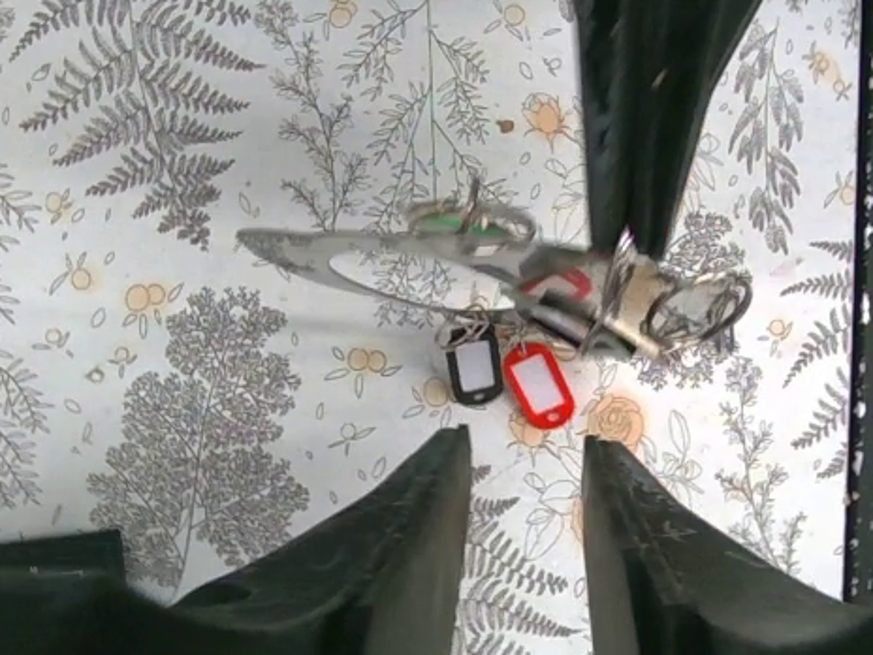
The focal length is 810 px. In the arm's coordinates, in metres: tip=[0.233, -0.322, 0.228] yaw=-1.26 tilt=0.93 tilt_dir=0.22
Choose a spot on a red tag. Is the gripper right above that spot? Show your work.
Red tag: pixel (531, 367)
Going straight down, the gripper lands at: (464, 423)
Error right in the image ≈ 0.028 m
Error up in the image ≈ 0.025 m
Image right, in the arm's axes = (cos(yaw), sin(yaw)) = (cos(-1.26), sin(-1.26)) = (0.306, -0.952)
Image up, in the arm's axes = (-sin(yaw), cos(yaw)) = (0.952, 0.306)
Move = error right · image right + error up · image up = 0.028 · (0.306, -0.952) + 0.025 · (0.952, 0.306) = (0.032, -0.019) m
Goal = tip + move = (0.233, -0.322) + (0.032, -0.019) = (0.265, -0.341) m
Distance to move = √(0.032² + (-0.019)²) = 0.037 m
Lined up (within 0.02 m)? 0.037 ≥ 0.02, so no
